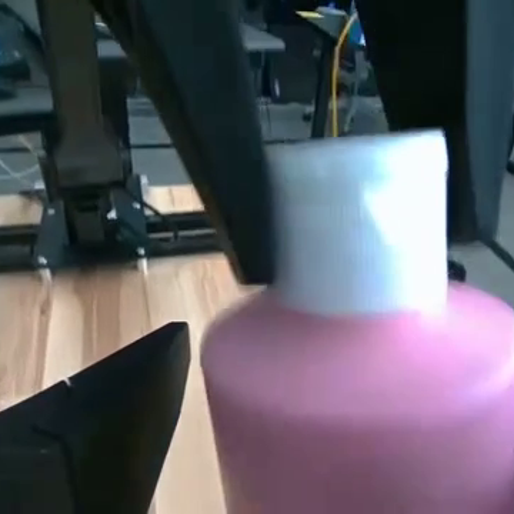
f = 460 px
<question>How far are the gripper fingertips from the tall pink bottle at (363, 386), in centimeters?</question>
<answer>Approximately 5.2 centimeters.</answer>
